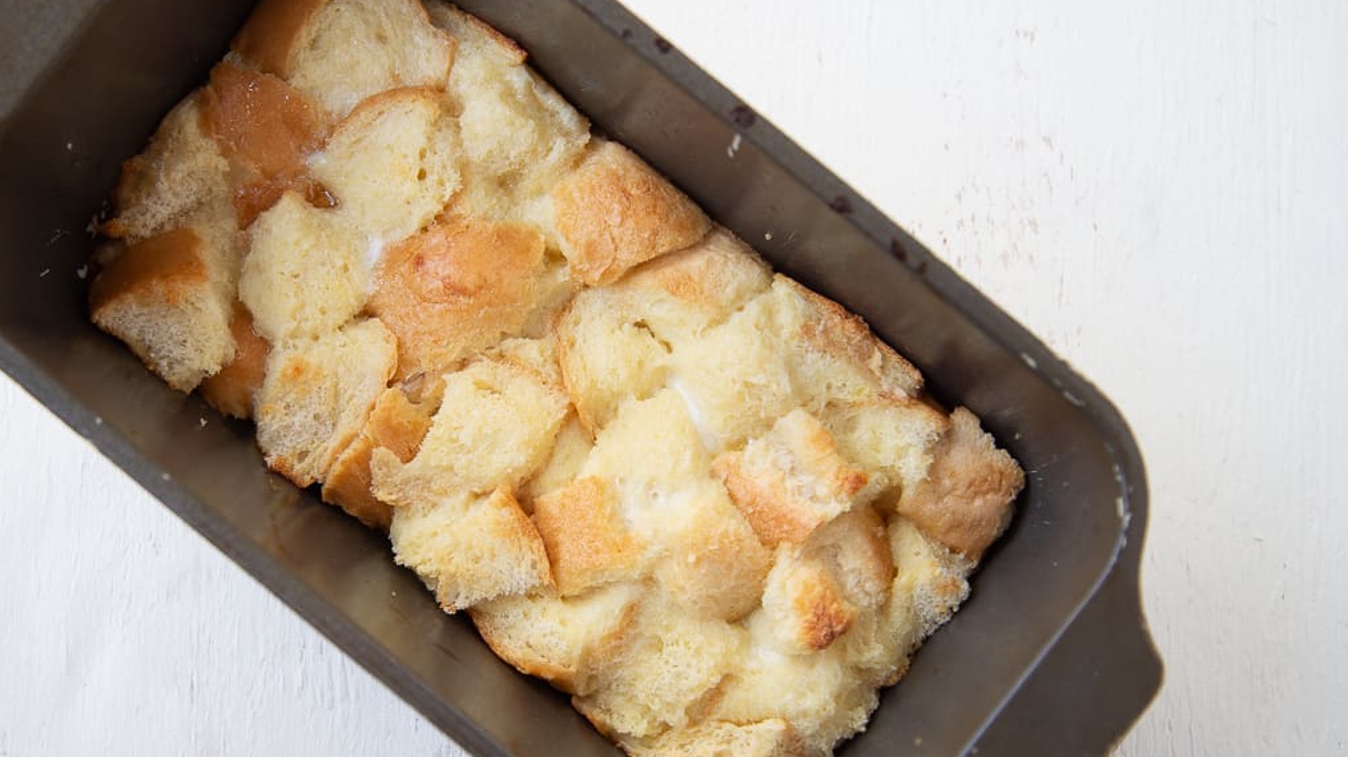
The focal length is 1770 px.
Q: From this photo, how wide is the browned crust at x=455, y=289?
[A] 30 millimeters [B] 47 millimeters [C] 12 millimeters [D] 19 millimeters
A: [A] 30 millimeters
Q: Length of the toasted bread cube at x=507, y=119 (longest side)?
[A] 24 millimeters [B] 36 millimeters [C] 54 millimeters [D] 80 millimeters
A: [C] 54 millimeters
